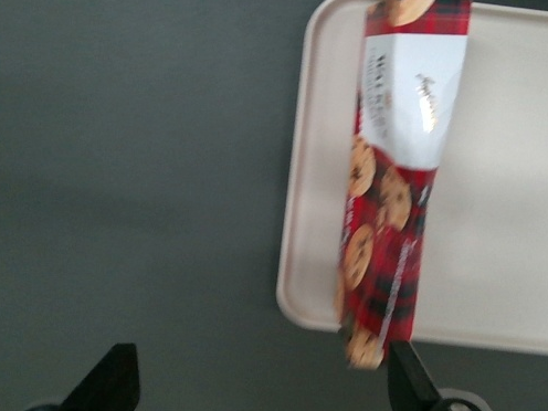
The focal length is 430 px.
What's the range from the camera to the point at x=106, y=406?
Approx. 4.9 in.
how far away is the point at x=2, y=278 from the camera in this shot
Approx. 15.5 in.
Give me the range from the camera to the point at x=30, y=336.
Approx. 16.1 in.
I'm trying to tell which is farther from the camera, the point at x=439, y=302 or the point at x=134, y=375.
The point at x=439, y=302.
